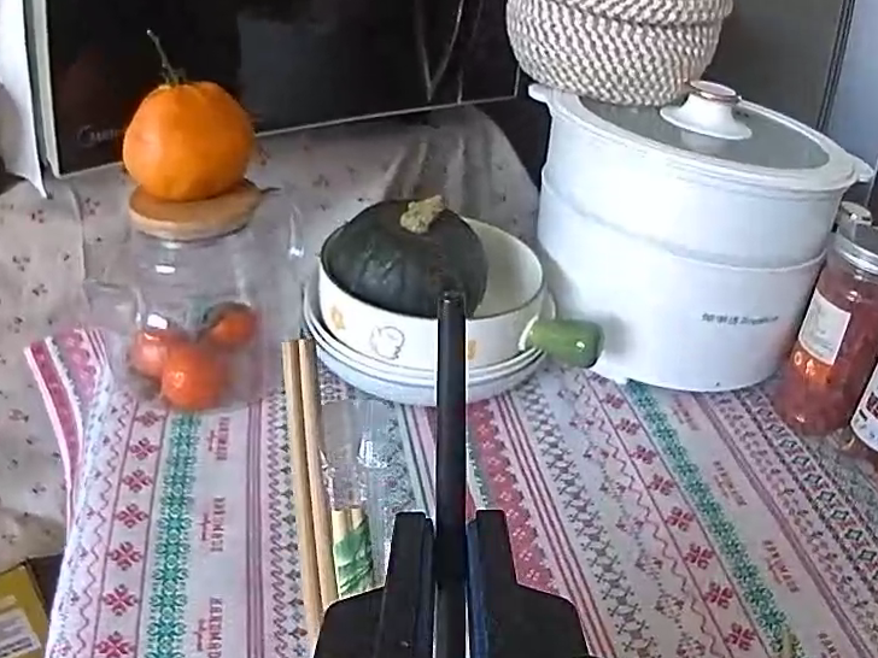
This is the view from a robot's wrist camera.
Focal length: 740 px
[request] Would you mind estimating how wide the dark squash @ (397, 253) is?
[reply] 4.1 inches
[request] depth from camera for the white pot @ (685, 323)
[reply] 19.0 inches
